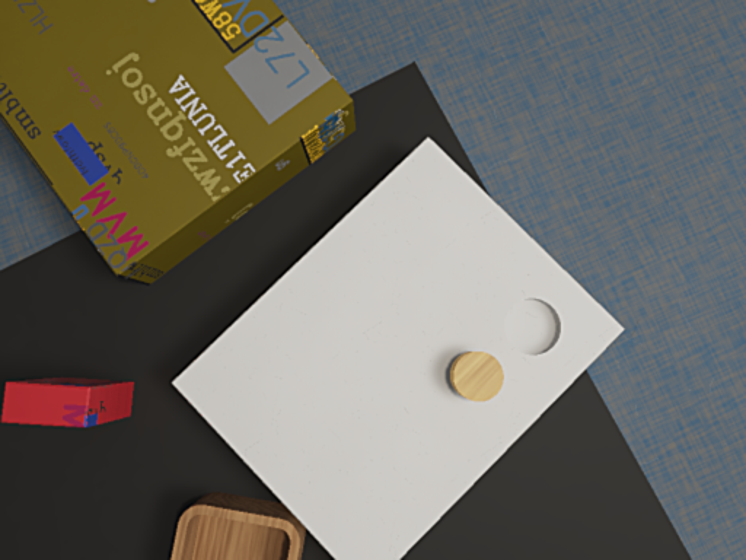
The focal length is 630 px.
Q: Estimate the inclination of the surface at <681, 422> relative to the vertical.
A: about 90 deg
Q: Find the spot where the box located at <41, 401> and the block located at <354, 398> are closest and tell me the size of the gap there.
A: about 3.0cm
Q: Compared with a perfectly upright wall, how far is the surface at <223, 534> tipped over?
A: about 90 deg
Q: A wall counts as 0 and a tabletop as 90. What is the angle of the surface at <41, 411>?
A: about 90 deg
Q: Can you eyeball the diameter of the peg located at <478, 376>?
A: about 2.3cm
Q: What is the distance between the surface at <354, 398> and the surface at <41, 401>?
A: about 14.3cm
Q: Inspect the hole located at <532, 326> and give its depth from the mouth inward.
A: about 0.7cm
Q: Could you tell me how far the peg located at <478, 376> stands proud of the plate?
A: about 1.4cm
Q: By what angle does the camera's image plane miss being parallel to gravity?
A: about 84 deg
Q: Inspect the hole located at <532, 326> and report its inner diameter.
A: about 2.8cm
